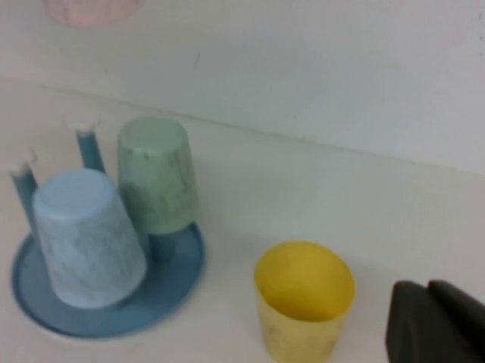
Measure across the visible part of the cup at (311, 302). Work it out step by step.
True size ≈ 7.0 cm
Opposite edges: (258, 302), (352, 302)
Apparent size = 352 - 258 = 94 px
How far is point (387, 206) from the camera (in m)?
0.540
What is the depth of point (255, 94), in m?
0.620
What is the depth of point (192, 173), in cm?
41.3
